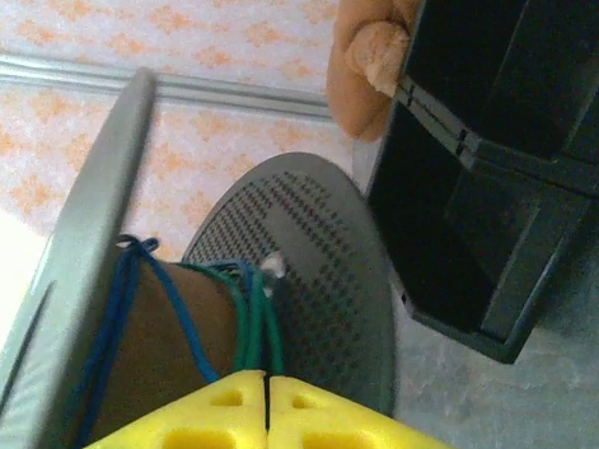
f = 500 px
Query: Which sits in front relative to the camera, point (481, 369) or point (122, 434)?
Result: point (122, 434)
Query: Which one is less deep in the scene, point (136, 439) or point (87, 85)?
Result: point (136, 439)
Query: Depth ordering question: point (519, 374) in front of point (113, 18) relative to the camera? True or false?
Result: true
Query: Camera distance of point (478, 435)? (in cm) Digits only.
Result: 38.8
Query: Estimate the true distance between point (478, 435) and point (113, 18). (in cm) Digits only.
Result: 62.5
